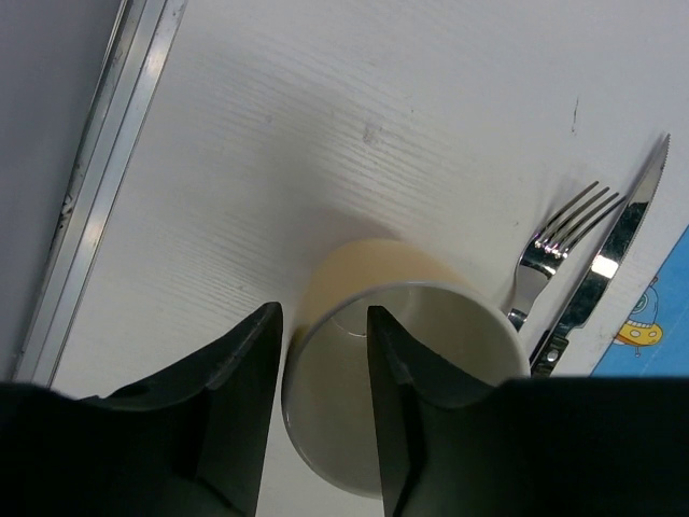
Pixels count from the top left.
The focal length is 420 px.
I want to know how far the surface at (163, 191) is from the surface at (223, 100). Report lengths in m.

0.053 m

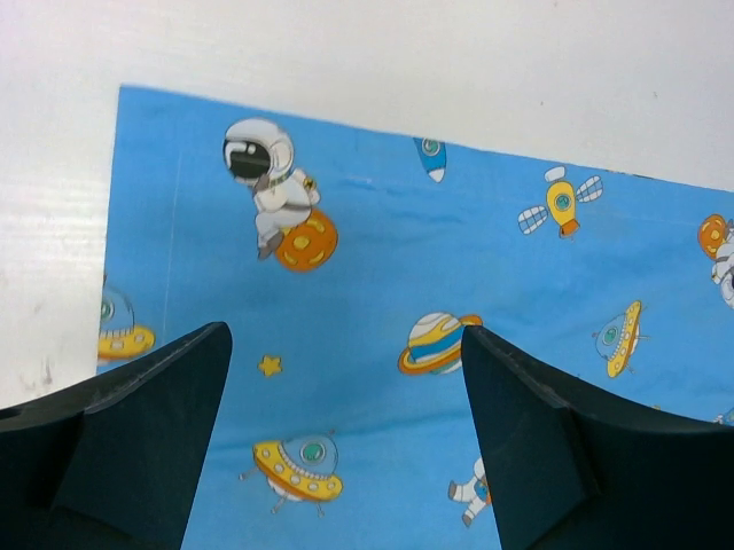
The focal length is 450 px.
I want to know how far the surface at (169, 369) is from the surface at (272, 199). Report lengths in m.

0.147 m

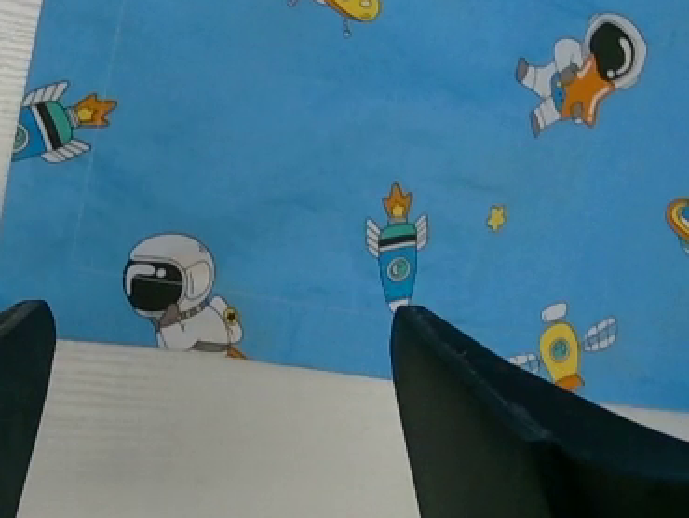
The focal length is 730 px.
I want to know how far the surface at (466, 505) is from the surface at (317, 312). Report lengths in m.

0.206 m

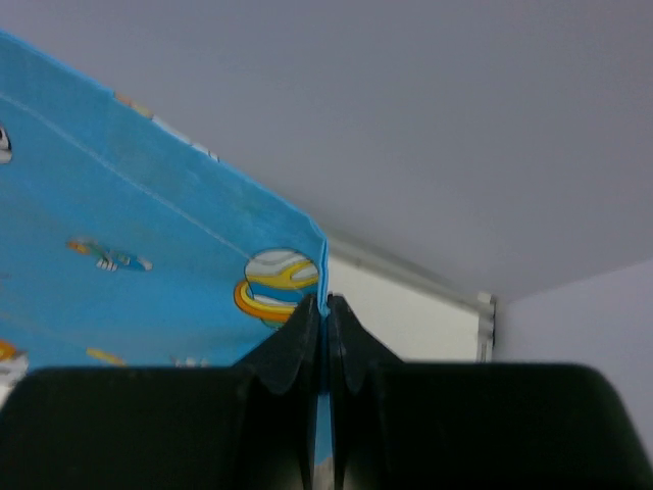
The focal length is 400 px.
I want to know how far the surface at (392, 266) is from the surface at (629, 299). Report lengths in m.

0.285 m

